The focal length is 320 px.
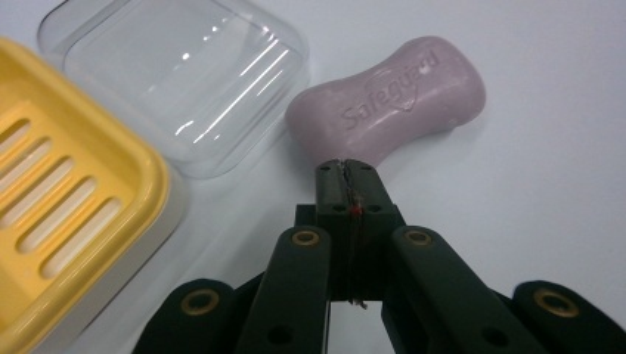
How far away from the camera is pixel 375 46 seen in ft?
0.611

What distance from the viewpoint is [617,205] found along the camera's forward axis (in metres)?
0.151

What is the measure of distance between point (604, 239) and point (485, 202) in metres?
0.054

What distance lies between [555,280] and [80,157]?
8.92 inches

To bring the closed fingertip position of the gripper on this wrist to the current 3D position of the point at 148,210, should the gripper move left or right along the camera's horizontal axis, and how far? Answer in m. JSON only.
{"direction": "left", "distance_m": 0.070}

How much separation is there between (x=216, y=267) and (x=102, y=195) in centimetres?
6.3

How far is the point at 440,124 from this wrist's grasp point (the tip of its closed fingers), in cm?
6.6

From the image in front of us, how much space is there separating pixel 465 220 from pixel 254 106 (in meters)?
0.121

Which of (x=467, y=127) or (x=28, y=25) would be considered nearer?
(x=467, y=127)

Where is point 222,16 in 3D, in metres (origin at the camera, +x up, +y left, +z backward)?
(0.099, 0.056, -0.196)

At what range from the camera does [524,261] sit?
0.143m

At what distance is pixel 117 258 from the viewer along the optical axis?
0.116 meters

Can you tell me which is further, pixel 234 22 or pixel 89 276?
pixel 234 22

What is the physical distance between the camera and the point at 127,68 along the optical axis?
18.3cm

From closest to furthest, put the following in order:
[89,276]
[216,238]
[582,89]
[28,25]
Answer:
[89,276], [216,238], [582,89], [28,25]

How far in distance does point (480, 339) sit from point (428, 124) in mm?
112

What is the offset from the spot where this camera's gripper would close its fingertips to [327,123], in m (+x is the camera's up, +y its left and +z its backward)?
(0.025, 0.004, -0.023)

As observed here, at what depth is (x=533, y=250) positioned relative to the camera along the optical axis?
5.69 inches

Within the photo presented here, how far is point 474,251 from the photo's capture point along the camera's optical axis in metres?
0.145

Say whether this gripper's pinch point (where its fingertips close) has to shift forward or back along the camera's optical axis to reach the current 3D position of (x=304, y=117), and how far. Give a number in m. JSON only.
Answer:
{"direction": "forward", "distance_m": 0.027}

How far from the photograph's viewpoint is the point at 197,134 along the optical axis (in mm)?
168

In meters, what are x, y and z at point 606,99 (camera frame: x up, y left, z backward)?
(0.042, -0.157, -0.171)

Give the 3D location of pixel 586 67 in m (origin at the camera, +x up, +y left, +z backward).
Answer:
(0.062, -0.154, -0.179)

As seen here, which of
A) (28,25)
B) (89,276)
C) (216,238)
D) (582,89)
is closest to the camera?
(89,276)

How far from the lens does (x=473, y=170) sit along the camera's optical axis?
0.159m

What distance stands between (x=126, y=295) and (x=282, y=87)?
12.7 centimetres
